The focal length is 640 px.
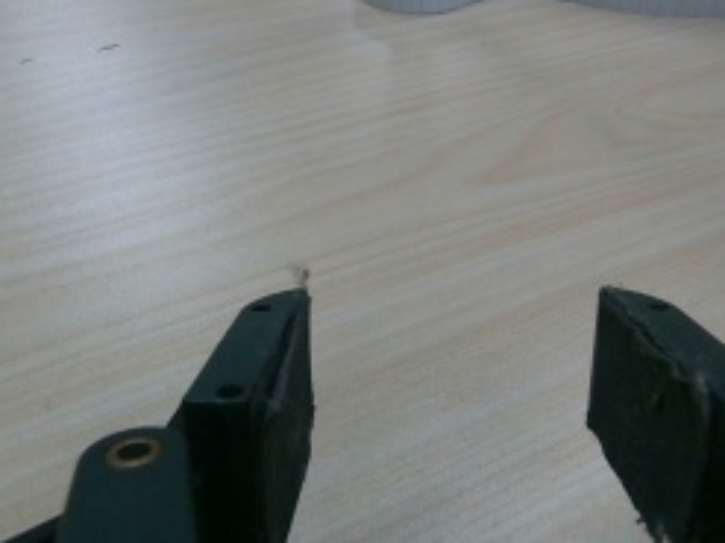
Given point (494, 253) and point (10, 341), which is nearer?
point (10, 341)

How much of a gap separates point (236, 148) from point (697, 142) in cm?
17.4

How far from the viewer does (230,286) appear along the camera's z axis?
6.92 inches

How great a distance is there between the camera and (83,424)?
0.144 metres

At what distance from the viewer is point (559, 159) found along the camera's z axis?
0.224m

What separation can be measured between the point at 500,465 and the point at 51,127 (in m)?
0.194

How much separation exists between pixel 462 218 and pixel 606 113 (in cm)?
9.7

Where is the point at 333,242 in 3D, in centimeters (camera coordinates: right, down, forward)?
(-0.8, -0.9, 18.9)

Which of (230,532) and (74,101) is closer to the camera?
(230,532)

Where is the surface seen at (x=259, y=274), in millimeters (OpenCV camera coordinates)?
(-28, 1, 179)

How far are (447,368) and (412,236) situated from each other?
0.050 metres

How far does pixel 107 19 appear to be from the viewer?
0.989 feet

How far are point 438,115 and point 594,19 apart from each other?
12.9 centimetres

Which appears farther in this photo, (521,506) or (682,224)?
(682,224)

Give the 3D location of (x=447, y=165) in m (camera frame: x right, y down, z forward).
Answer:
(0.030, -0.036, 0.218)

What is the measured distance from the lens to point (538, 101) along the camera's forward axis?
0.253 metres

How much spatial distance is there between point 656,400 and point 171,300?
129 mm

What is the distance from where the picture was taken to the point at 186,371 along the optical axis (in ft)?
0.509

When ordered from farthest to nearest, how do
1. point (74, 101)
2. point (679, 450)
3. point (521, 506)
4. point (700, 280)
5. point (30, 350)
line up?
point (74, 101) > point (700, 280) > point (30, 350) > point (521, 506) > point (679, 450)

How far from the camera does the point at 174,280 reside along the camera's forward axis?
0.583 ft

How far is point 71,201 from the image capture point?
202 millimetres

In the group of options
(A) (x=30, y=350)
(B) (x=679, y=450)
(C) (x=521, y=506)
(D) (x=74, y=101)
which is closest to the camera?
(B) (x=679, y=450)

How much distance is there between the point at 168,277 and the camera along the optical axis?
0.178 metres
